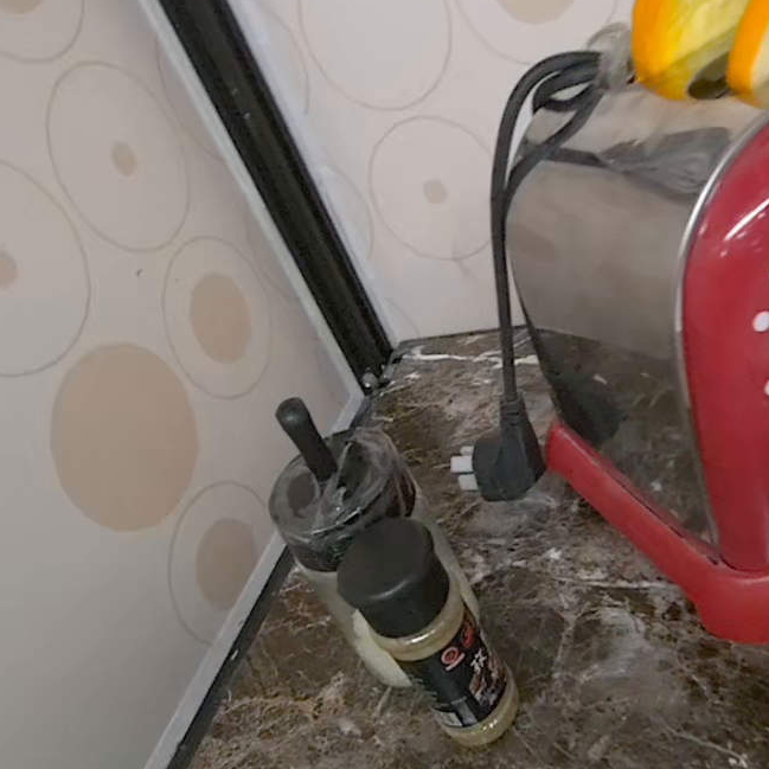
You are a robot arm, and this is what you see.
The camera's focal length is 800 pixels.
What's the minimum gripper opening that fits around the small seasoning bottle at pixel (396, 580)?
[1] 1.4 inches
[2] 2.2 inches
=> [1] 1.4 inches
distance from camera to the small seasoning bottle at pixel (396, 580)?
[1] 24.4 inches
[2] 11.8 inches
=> [2] 11.8 inches
